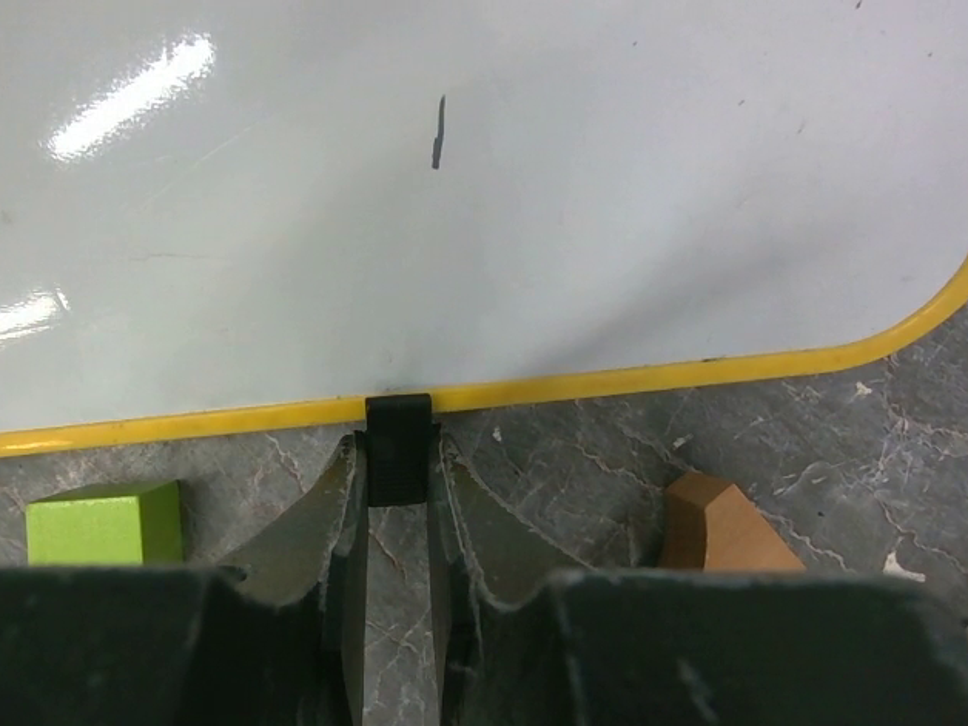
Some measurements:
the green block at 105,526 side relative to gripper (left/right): Left.
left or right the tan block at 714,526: Right.
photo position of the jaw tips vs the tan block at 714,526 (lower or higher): Higher.
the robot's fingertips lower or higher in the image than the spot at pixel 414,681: Higher.
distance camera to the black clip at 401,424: 144mm.
